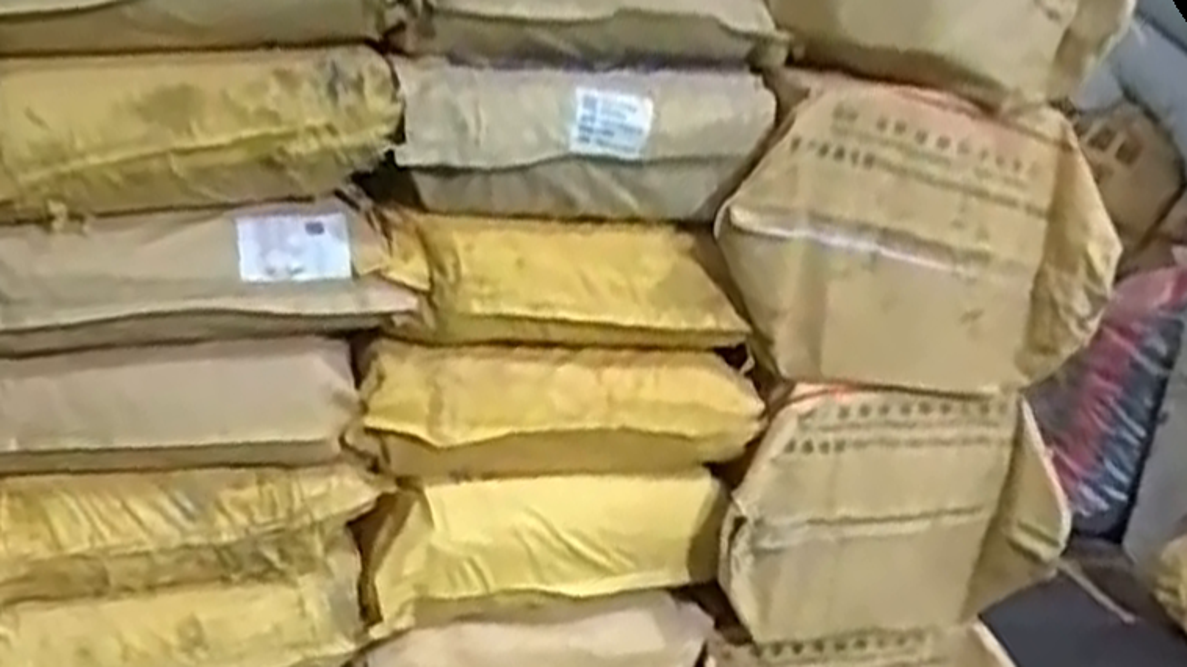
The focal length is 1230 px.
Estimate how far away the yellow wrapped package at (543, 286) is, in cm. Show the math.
Opposite edges: (379, 272), (728, 296)
Actual size ≈ 37.0 cm
Apparent size = √((728 − 379)² + (296 − 272)²) = 350 px
Distance from the camera = focal length × actual size / apparent size = 1230 × 37.0 / 350 = 130.0 cm
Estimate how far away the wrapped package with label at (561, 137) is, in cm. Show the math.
Opposite edges: (405, 125), (766, 137)
Actual size ≈ 37.5 cm
Apparent size = √((766 − 405)² + (137 − 125)²) = 361 px
Distance from the camera = focal length × actual size / apparent size = 1230 × 37.5 / 361 = 127.8 cm
